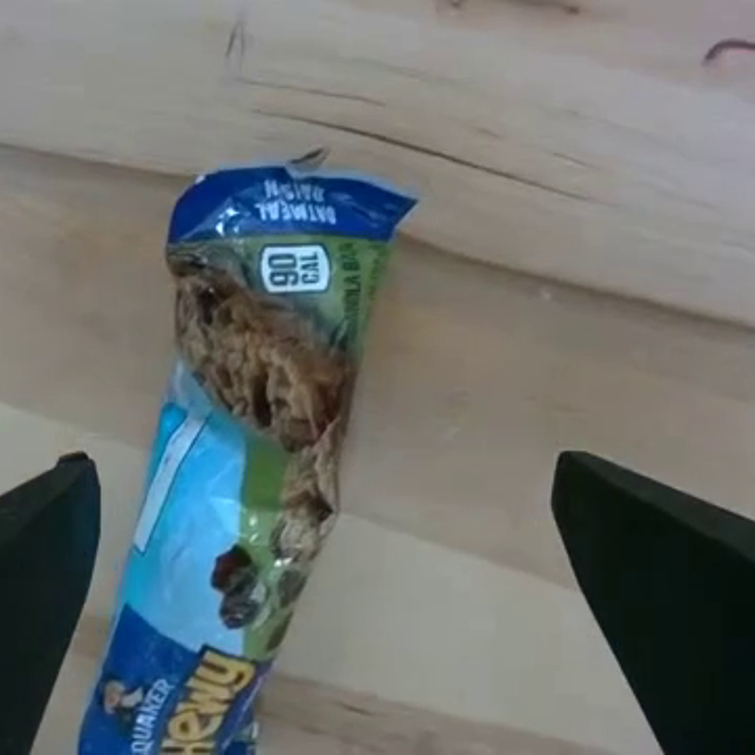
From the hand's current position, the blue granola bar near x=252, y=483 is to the left.
